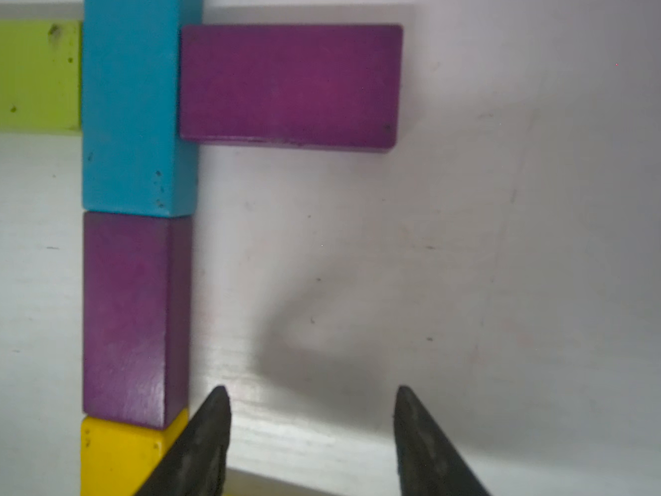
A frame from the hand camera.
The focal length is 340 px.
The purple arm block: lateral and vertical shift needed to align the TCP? Left: 0.5 cm, up: 7.7 cm
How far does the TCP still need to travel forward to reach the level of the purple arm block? Approx. 3.0 cm
